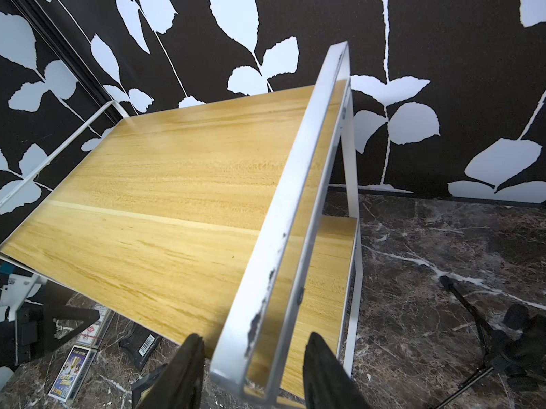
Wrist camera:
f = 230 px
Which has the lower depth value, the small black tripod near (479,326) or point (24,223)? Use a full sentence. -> Looking at the small black tripod near (479,326) and point (24,223), what sits nearer the lens is point (24,223).
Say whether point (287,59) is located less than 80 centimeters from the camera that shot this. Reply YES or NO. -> YES
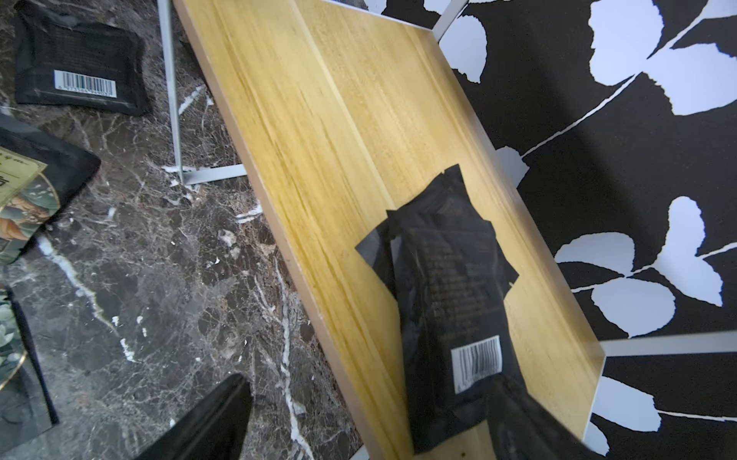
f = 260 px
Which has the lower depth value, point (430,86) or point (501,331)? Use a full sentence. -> Looking at point (430,86) and point (501,331), what sits nearer the lens is point (501,331).
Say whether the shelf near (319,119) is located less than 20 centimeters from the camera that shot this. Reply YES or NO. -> YES
